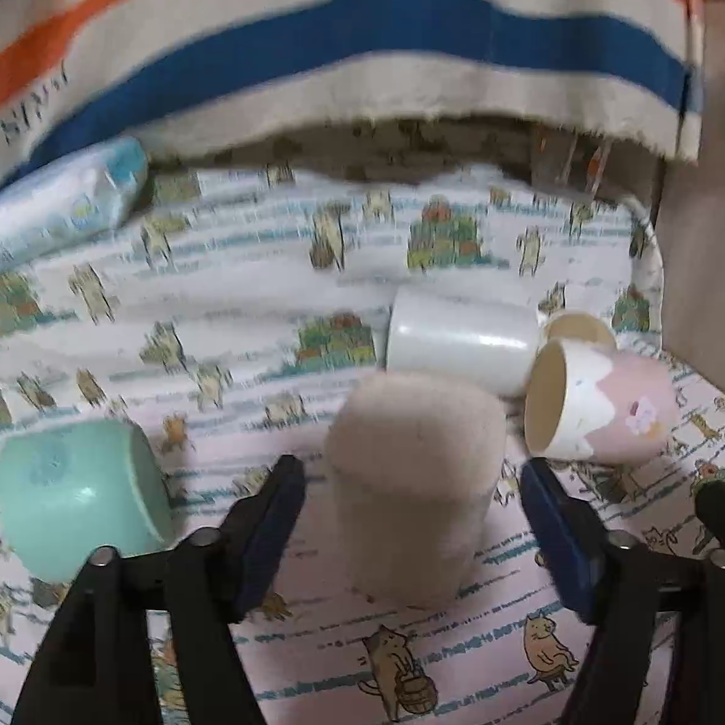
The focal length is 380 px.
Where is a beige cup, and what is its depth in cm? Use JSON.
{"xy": [412, 481], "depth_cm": 11.7}
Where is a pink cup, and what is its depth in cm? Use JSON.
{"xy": [603, 413], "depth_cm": 20.7}
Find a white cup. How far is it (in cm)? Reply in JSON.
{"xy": [461, 339], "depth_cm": 27.4}
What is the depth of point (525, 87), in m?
0.27
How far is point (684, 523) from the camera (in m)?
0.20
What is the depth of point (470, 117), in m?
0.42
